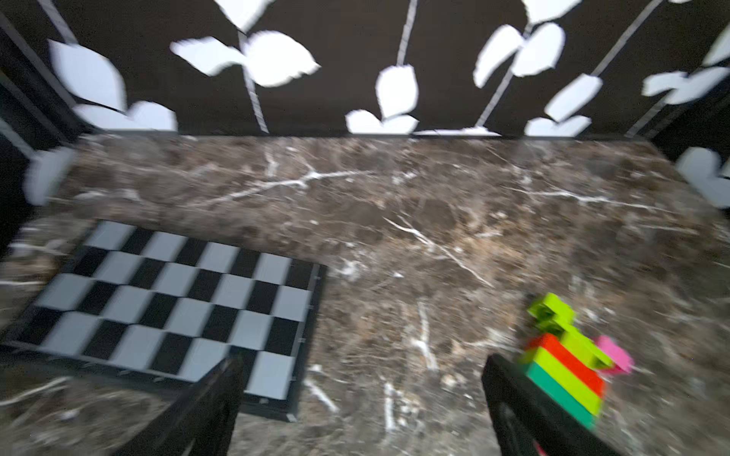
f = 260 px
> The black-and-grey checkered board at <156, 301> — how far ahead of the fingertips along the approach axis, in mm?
135 millimeters.
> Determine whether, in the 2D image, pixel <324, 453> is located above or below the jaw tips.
Below.
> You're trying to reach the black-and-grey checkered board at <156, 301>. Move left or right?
Left.
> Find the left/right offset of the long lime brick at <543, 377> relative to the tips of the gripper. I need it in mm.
192 millimeters to the right.
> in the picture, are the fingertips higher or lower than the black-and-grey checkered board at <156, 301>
Lower.
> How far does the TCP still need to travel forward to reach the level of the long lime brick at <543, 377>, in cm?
10.5 centimeters.
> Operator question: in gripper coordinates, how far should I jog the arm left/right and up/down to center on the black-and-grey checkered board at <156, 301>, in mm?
206 millimeters to the left; 97 millimeters down.
